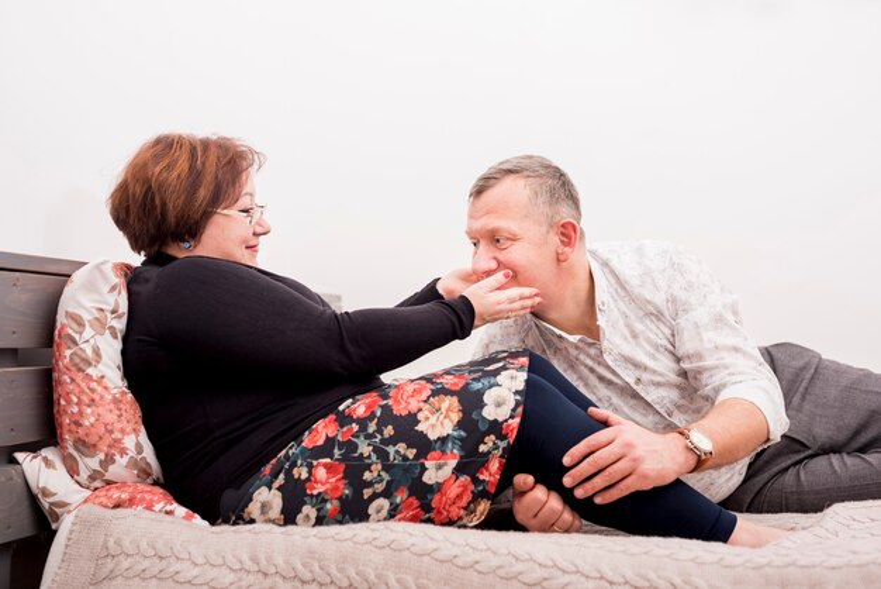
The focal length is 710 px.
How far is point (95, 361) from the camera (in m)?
1.180
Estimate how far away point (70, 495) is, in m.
1.136
